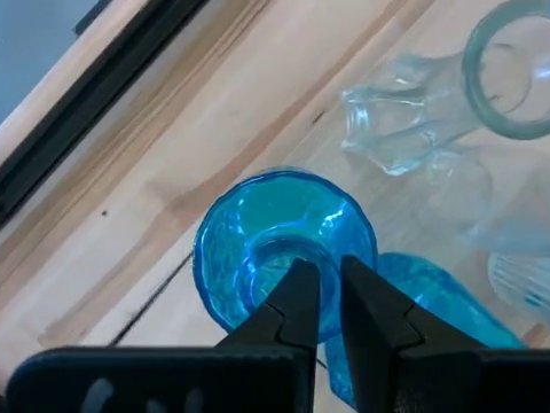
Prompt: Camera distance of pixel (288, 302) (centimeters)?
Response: Estimated at 7.5 centimeters.

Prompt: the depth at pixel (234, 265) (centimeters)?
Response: Roughly 11.1 centimeters.

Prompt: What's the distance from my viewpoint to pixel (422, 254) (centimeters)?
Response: It's about 23.4 centimeters away.

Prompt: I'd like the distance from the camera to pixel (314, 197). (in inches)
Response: Approximately 4.5 inches.

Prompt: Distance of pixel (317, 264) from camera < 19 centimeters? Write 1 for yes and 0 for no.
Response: 1

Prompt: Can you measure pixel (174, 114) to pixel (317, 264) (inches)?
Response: They're about 7.6 inches apart.

